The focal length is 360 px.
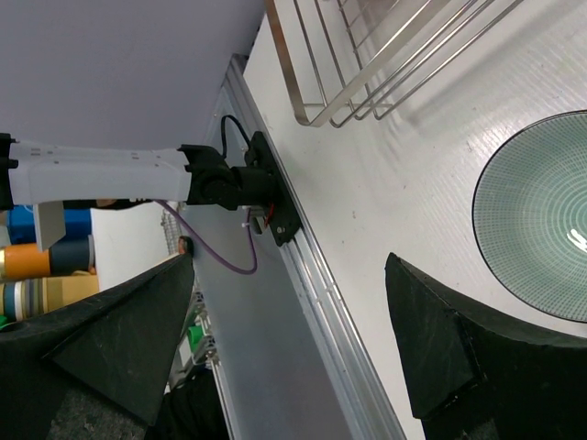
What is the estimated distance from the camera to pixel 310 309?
1.717ft

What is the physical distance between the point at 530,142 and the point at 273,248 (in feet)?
1.462

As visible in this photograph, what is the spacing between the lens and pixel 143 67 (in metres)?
0.659

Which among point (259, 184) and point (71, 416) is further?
point (259, 184)

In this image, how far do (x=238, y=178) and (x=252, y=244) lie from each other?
0.542ft

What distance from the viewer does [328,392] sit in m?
0.496

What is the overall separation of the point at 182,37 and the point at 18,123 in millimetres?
346

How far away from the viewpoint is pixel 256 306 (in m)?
0.674

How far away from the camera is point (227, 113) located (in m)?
0.733

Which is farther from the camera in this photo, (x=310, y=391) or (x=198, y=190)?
(x=310, y=391)

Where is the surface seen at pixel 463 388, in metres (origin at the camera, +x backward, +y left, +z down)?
(-0.075, -0.034, 0.036)

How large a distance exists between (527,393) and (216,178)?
48.0 cm

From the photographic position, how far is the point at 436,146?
1.110ft

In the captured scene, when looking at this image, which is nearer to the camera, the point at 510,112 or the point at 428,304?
the point at 428,304

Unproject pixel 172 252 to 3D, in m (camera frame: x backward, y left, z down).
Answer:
(-1.179, 0.418, 0.112)

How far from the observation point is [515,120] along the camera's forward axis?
0.277m

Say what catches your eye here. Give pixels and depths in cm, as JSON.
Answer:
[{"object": "teal bowl", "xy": [541, 229], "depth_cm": 22.5}]

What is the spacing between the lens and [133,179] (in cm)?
44.8
